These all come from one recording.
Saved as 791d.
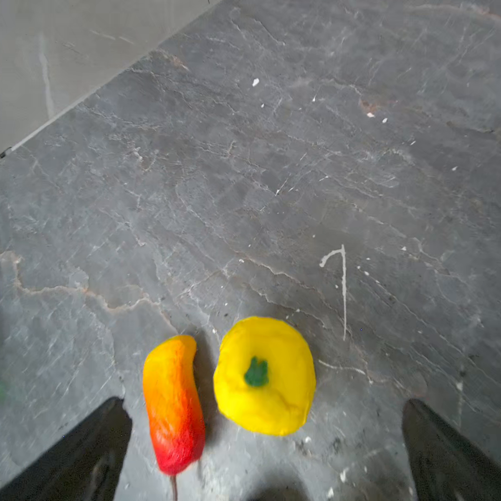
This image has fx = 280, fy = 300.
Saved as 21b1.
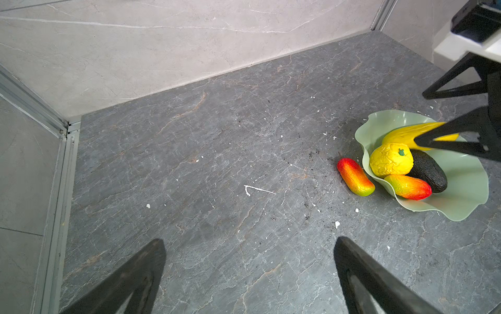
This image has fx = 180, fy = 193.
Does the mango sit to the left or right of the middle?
Right.
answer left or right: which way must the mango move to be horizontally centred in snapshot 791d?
Right.
